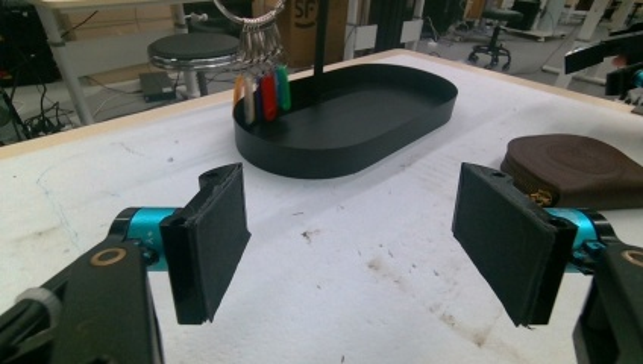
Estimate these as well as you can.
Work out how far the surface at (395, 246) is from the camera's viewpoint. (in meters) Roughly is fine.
The camera is 0.22 m from the surface at (395, 246).
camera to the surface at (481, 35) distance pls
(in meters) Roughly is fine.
I'd estimate 3.61 m.
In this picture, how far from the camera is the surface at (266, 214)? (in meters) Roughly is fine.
Depth: 0.24 m.
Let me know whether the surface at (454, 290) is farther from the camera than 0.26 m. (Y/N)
N
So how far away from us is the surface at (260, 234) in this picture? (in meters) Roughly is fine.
Roughly 0.22 m from the viewpoint.
